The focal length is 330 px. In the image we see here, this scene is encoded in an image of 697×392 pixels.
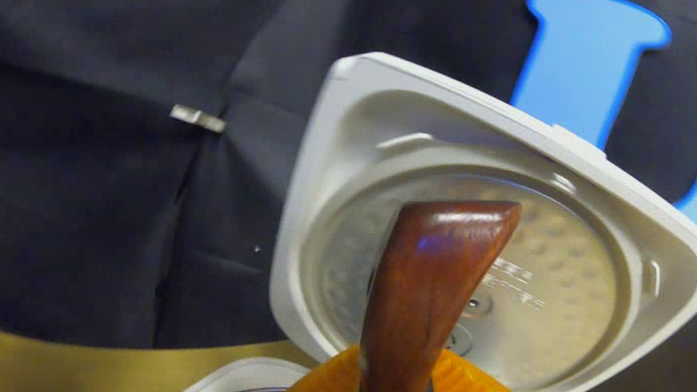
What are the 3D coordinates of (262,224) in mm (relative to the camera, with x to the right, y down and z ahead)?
(-130, 48, 466)

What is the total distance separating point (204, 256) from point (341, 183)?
476 mm

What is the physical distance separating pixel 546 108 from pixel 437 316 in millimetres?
279

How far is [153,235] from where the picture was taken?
0.564 metres

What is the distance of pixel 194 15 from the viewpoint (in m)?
0.469

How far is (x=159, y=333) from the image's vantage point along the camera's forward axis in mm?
617

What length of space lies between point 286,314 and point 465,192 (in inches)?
5.83

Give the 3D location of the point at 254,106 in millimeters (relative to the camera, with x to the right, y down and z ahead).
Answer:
(-135, -142, 420)

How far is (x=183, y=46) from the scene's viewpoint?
19.12 inches

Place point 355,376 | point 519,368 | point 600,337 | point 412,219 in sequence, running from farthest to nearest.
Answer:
point 519,368 > point 600,337 > point 355,376 > point 412,219

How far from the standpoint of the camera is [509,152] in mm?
121

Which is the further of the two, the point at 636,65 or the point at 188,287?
the point at 188,287

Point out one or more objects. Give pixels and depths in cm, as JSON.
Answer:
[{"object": "wooden spoon", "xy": [433, 283], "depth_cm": 7.1}]

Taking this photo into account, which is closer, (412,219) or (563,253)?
(412,219)

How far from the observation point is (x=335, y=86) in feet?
0.448

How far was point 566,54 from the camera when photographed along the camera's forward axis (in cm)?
22.6

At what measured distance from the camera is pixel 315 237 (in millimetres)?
179

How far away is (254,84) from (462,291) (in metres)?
0.431
